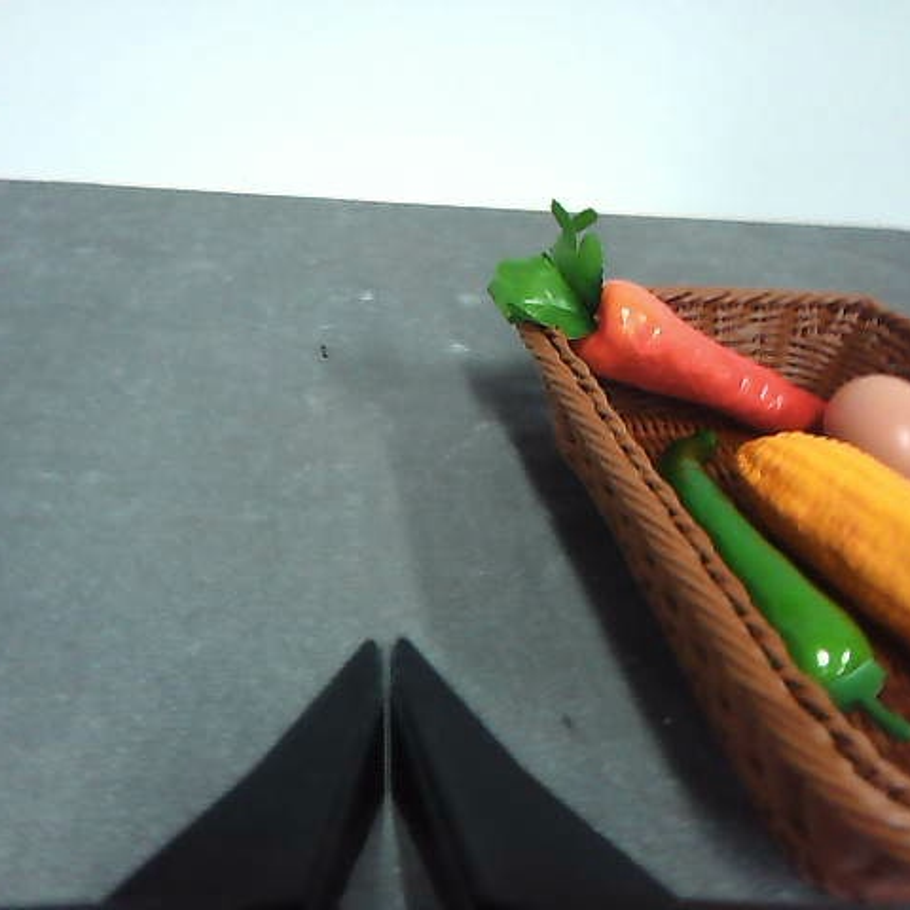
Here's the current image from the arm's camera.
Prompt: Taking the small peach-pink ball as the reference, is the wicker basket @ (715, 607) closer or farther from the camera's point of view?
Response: closer

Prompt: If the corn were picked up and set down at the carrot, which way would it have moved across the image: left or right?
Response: left

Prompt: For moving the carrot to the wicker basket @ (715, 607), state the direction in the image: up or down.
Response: down

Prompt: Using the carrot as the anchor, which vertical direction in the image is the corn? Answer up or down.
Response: down

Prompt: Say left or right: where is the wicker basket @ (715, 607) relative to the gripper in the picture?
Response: right

